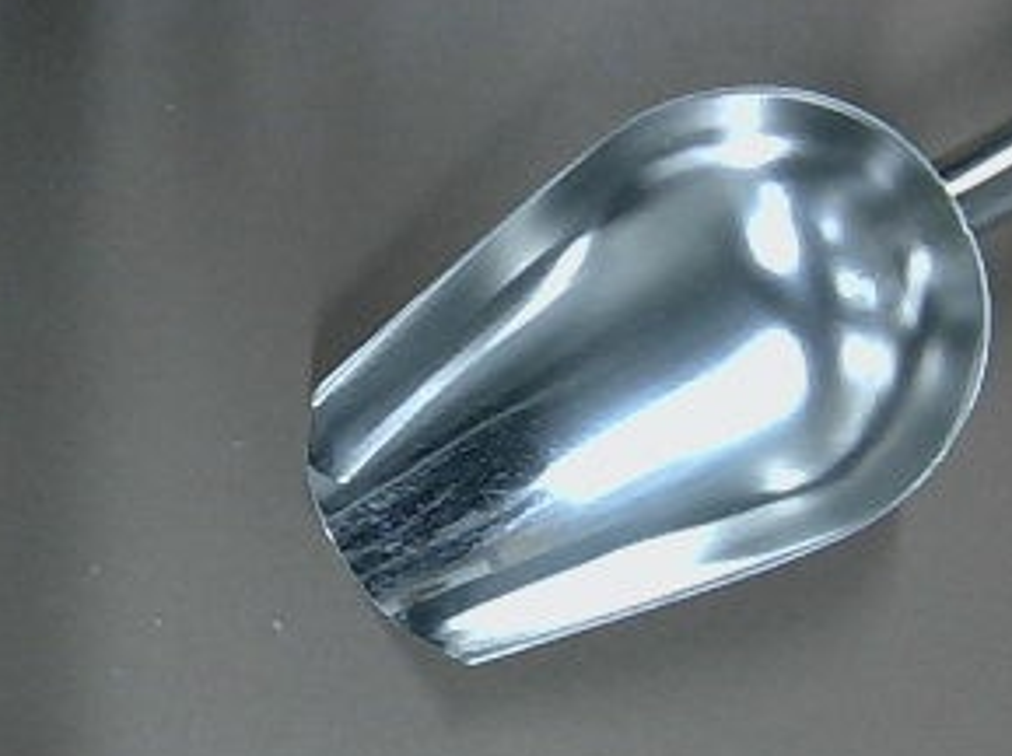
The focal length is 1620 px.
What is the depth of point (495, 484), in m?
0.356
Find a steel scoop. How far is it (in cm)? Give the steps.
Position in the image: (656, 369)
Endpoints: (731, 91), (971, 410)
Size in the image = √((971 - 731)² + (410 - 91)²) = 399 px
Actual size ≈ 8.4 cm
Depth = focal length × actual size / size in the image = 1620 × 8.4 / 399 = 34.1 cm
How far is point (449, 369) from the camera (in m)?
0.353
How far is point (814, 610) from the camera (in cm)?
38.0
